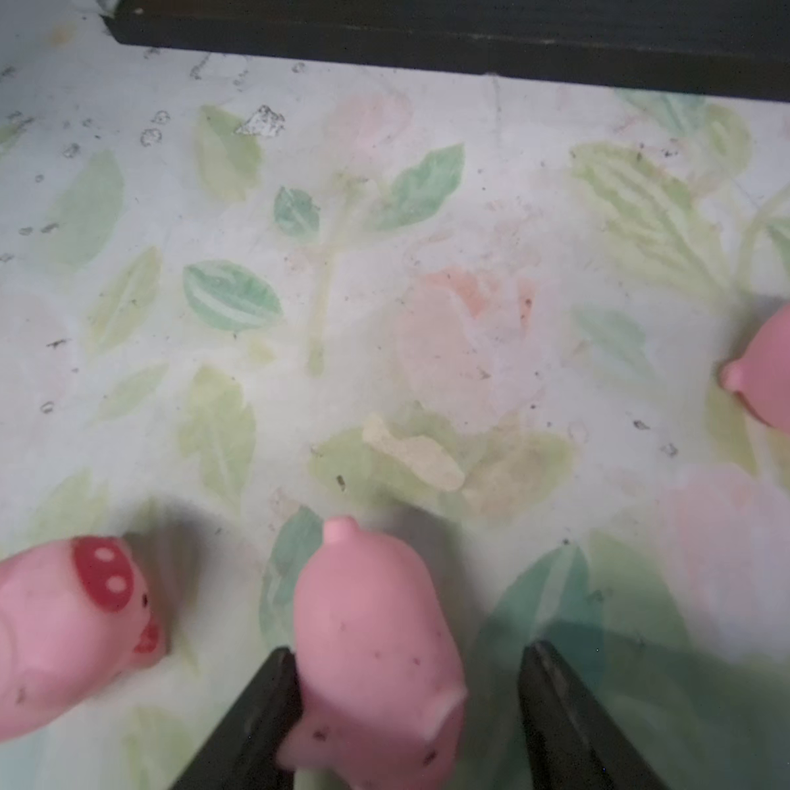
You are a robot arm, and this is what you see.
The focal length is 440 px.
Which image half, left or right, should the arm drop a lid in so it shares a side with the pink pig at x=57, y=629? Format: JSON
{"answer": "left"}
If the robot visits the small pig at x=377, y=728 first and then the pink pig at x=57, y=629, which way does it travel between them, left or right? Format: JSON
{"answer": "left"}
